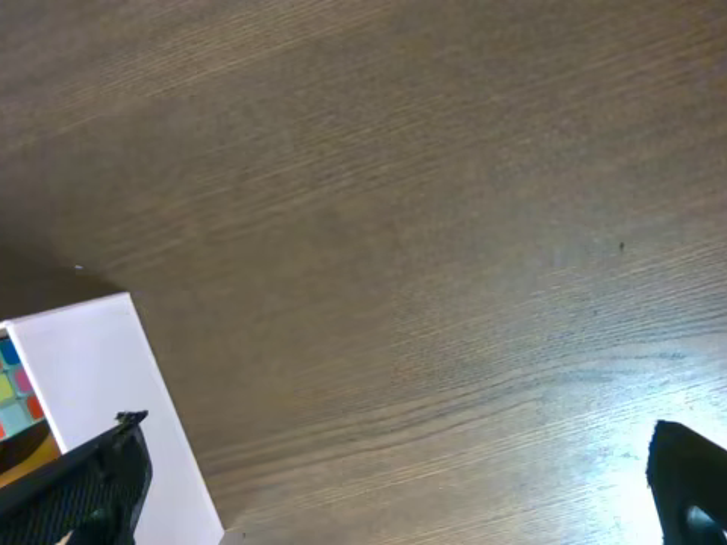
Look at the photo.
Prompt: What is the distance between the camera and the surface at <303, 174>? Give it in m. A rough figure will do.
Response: 0.32 m from the camera.

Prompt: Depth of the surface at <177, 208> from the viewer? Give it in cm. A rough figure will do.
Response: 33 cm or so.

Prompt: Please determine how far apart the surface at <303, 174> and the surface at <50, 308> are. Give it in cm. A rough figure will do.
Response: About 20 cm apart.

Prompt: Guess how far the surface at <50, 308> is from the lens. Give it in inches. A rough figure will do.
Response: Estimated at 14 in.

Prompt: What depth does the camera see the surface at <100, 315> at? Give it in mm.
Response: 302 mm from the camera.

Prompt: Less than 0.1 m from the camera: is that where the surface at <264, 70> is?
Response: no

